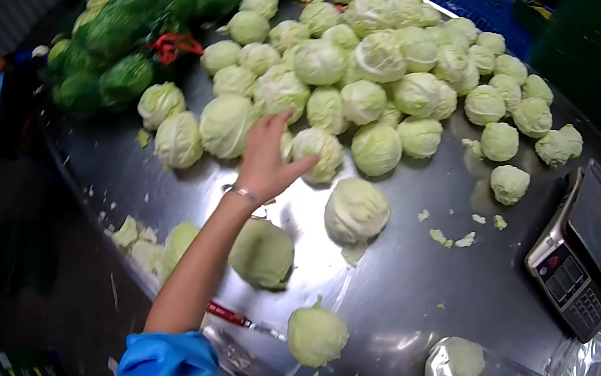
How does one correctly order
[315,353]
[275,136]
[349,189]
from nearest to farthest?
[275,136] < [315,353] < [349,189]

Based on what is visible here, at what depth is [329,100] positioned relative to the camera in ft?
1.710

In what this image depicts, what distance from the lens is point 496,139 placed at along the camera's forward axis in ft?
1.697

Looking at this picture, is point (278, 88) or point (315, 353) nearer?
point (315, 353)

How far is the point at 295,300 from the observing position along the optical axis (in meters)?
0.507

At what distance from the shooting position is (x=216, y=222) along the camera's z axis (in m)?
0.310

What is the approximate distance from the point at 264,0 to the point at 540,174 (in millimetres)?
898

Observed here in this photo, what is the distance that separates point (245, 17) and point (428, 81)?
475mm

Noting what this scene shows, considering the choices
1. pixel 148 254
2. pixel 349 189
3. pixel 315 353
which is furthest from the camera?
pixel 148 254

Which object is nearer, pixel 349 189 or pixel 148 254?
pixel 349 189

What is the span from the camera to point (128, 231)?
54.1 centimetres

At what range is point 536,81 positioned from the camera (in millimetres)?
569

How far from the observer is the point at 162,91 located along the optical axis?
550 mm

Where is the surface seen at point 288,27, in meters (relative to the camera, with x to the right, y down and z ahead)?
(-0.038, -0.389, 0.624)

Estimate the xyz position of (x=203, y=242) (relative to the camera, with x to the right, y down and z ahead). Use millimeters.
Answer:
(-106, 59, 298)

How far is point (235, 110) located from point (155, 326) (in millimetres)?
385

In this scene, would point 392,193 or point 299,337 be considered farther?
point 392,193

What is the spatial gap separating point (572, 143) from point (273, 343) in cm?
87.7

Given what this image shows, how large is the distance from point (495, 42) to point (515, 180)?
451 mm

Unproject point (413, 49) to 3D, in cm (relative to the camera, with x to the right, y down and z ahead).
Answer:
(21.7, -27.7, 49.3)

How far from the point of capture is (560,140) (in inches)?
20.12

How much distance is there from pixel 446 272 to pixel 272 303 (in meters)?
0.344

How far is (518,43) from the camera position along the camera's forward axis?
5.114 feet
